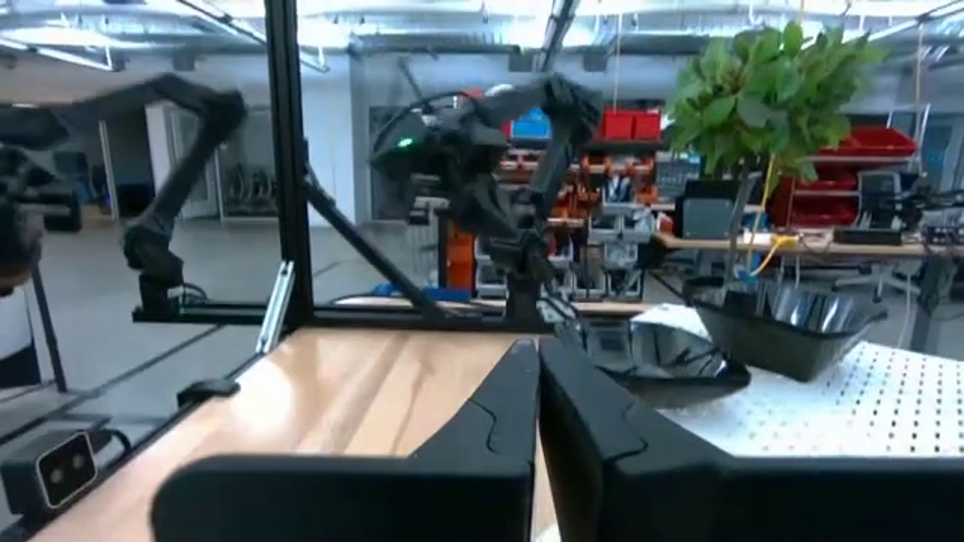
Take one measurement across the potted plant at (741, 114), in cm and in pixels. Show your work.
Real size ≈ 21.2 cm
Edge pixels: (683, 67), (815, 175)
Size in the image = √((815 − 683)² + (175 − 67)²) = 171 px
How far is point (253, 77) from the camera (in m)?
4.430
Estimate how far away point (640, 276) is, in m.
2.483
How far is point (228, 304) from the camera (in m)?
0.837
